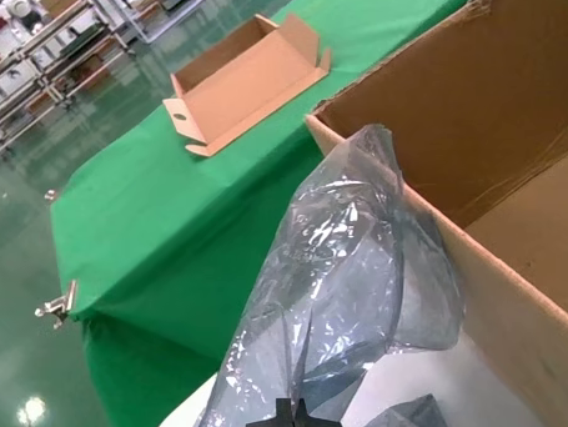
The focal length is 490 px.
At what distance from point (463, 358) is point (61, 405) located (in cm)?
196.8

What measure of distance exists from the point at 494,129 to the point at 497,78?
0.04m

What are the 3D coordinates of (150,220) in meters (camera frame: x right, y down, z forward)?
(-0.209, 0.011, 0.761)

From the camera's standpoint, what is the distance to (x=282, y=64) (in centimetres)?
90.1

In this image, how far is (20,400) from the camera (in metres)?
2.06

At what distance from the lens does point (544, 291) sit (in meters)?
0.32

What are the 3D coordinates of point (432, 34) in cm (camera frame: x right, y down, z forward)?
(9.2, -11.1, 31.0)

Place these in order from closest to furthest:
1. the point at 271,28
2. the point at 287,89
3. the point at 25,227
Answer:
the point at 287,89, the point at 271,28, the point at 25,227

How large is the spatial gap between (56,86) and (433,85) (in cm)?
697.9

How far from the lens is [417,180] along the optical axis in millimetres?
354

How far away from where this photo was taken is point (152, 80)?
535.2 centimetres

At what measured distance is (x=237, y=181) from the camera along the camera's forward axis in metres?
0.71

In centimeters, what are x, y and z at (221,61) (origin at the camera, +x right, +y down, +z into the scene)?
(-14.3, -34.5, 113.0)

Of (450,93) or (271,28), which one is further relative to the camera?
(271,28)

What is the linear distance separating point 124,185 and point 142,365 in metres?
0.36

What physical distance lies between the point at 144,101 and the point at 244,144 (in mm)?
4477

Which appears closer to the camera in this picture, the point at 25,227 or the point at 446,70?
the point at 446,70

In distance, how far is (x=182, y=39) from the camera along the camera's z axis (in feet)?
19.57

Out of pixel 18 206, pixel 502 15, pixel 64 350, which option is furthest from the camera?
pixel 18 206

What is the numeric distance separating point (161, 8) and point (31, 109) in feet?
7.41

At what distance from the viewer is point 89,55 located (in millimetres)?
6164

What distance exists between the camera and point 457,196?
373 mm

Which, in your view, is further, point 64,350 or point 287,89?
point 64,350
